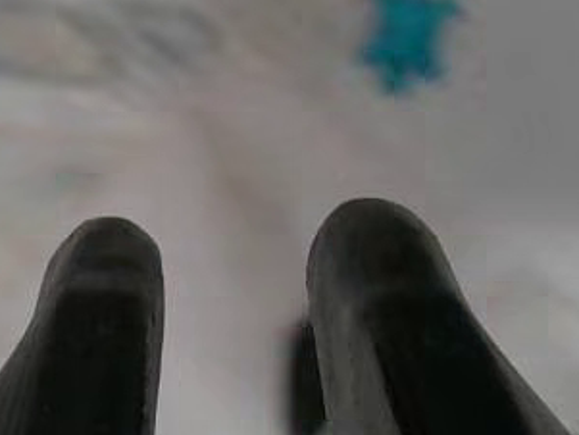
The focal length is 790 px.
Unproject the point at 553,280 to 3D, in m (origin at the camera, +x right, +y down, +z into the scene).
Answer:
(0.200, 0.048, 0.631)

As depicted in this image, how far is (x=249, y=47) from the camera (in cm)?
62.5

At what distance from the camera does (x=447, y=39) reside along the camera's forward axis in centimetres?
63.8

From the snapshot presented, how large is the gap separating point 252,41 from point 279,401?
284mm

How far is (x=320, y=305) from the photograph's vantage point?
0.092 m

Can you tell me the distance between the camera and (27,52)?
61.5 cm

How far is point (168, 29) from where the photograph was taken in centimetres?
62.1

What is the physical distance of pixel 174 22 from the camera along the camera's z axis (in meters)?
0.622

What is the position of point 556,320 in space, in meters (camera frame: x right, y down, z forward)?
(0.202, 0.079, 0.629)

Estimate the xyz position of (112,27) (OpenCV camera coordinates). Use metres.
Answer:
(-0.145, -0.154, 0.619)

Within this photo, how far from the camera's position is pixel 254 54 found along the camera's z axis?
0.624 m

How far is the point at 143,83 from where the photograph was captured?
61.7cm

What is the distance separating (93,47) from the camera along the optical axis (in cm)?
61.7
